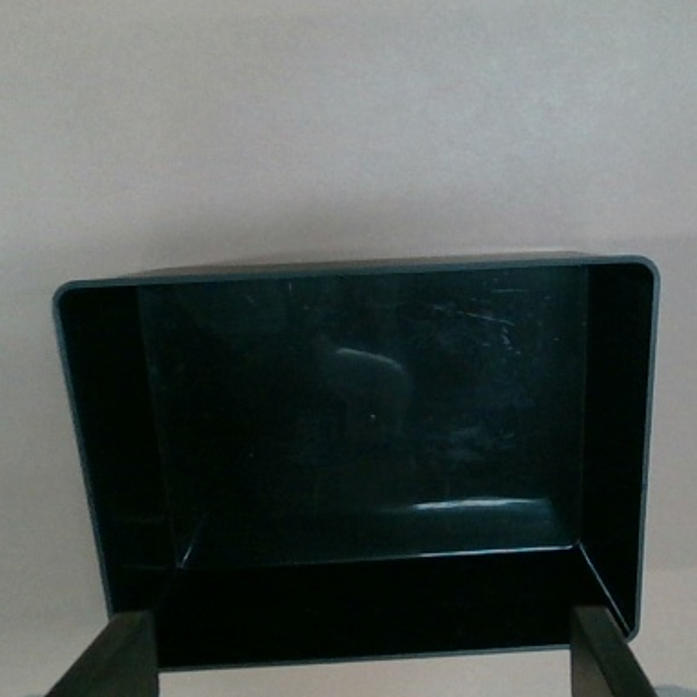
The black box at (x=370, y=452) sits 12.5 in from the gripper's fingertips.
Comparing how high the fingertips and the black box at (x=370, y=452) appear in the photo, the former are lower.
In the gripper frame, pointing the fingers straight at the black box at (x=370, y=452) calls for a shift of 0.5 in to the left and 1.5 in down.
